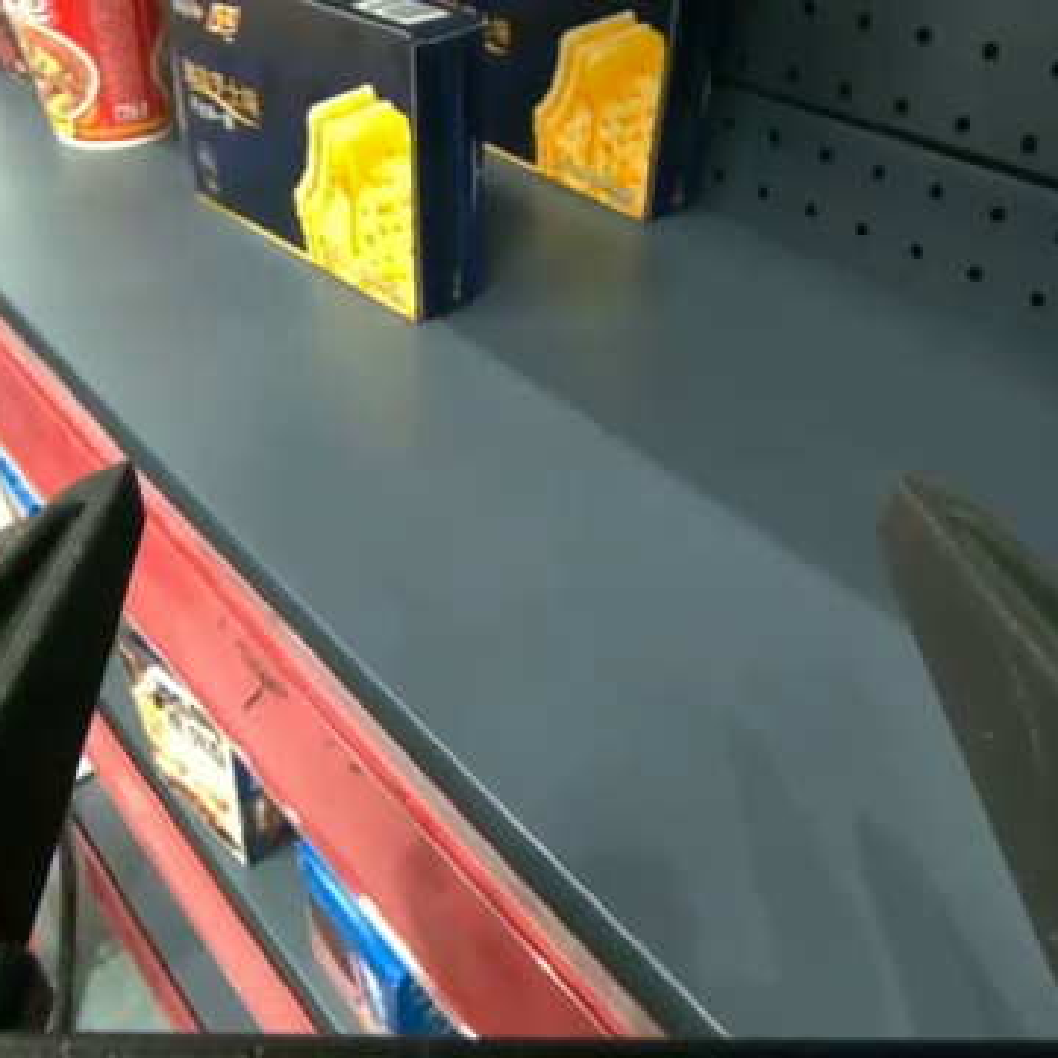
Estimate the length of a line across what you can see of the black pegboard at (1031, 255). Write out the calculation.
Physical size ~ 5.2 cm
Opposite edges: (1008, 328), (1053, 191)
Size in the image = sqrt((1053 - 1008)**2 + (328 - 191)**2) = 144 px
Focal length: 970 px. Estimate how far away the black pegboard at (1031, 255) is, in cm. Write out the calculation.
Distance from the camera = focal length * physical size / size in the image = 970 * 5.2 / 144 = 35.0 cm
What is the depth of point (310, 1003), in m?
0.57
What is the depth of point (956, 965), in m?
0.21
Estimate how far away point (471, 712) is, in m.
0.26
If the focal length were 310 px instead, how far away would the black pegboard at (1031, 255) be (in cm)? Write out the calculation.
Distance from the camera = focal length * physical size / size in the image = 310 * 5.2 / 144 = 11.2 cm
